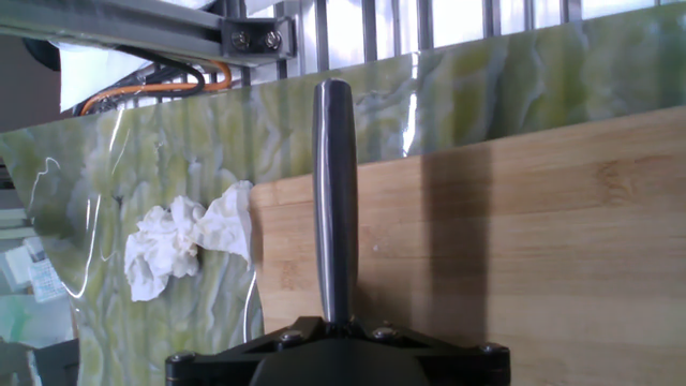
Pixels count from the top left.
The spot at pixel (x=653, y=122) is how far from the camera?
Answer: ~20.5 cm
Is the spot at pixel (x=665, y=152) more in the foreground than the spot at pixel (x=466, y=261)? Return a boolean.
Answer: True
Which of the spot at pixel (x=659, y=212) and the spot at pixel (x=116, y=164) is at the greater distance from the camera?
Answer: The spot at pixel (x=116, y=164)
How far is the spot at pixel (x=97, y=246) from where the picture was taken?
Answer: ~52.2 cm
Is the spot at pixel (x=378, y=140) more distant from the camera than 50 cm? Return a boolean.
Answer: False
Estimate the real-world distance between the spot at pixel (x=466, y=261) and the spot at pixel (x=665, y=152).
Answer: ~10.3 cm
